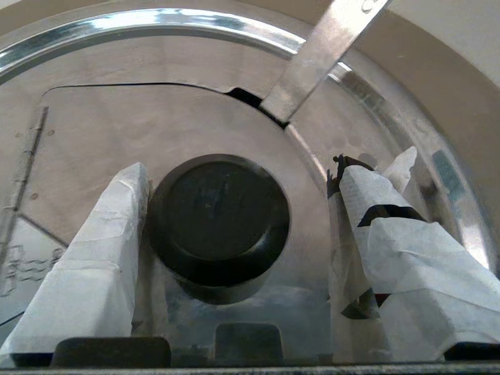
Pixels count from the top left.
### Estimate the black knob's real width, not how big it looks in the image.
44 mm.

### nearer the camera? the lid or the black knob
The black knob.

